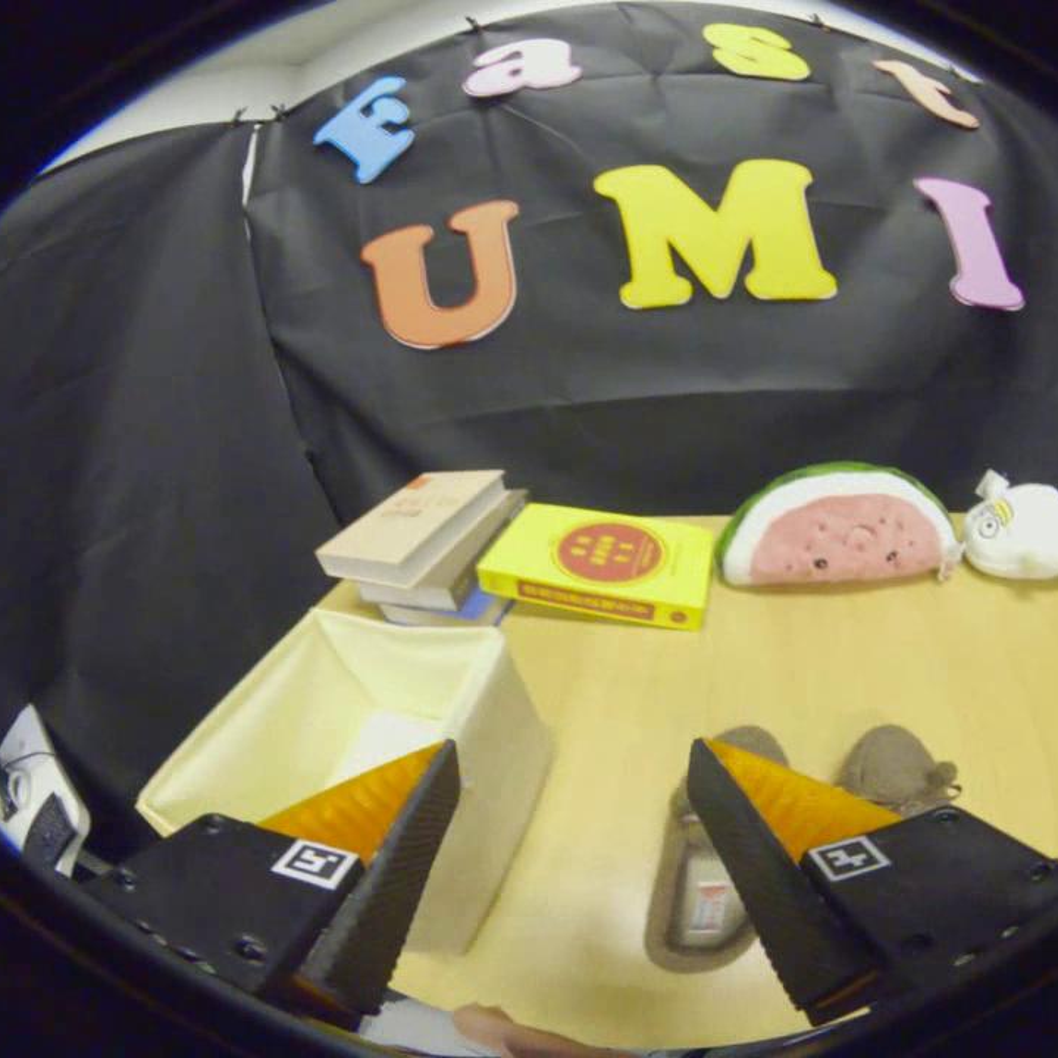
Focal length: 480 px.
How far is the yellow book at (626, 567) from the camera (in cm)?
57.6
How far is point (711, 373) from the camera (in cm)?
73.2
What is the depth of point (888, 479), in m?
0.474
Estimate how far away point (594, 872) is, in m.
0.251
